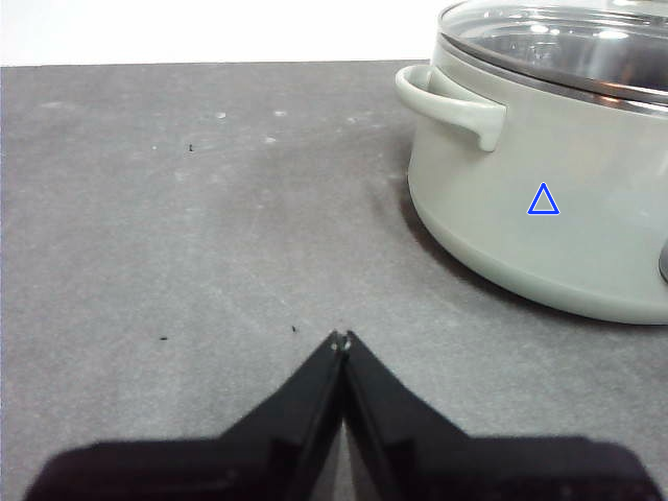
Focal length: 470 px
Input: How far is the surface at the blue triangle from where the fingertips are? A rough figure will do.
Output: roughly 16 centimeters
